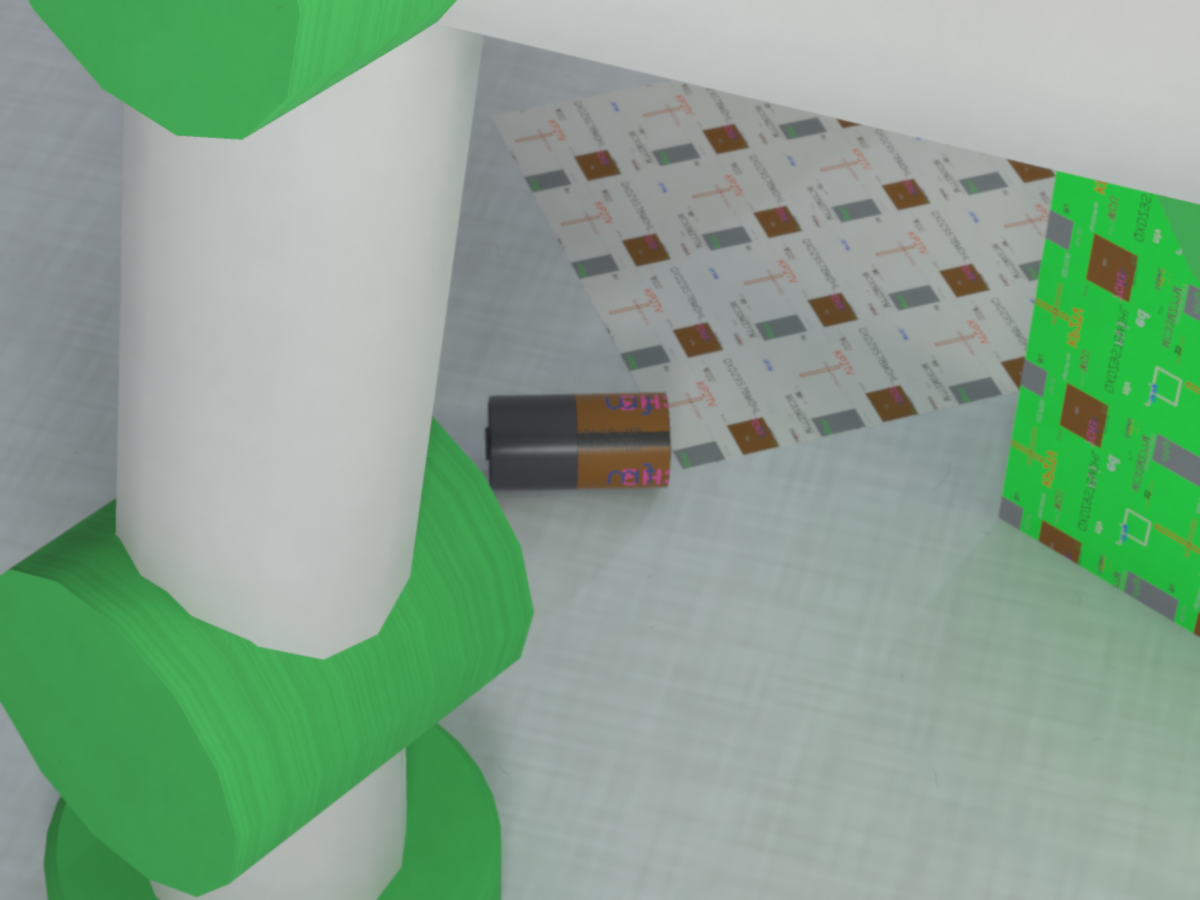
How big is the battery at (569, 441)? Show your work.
Real size ≈ 6.2 cm
Endpoints: (485, 443), (670, 439)
Apparent size = sqrt((670 - 485)^2 + (443 - 439)^2) = 185 px
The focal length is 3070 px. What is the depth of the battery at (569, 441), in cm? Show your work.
Distance = focal length * real size / apparent size = 3070 * 6.2 / 185 = 102.9 cm
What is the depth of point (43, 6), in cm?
63.6
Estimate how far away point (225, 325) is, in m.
0.692
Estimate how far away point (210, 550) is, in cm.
75.3
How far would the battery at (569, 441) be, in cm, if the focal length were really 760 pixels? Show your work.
Distance = focal length * real size / apparent size = 760 * 6.2 / 185 = 25.5 cm
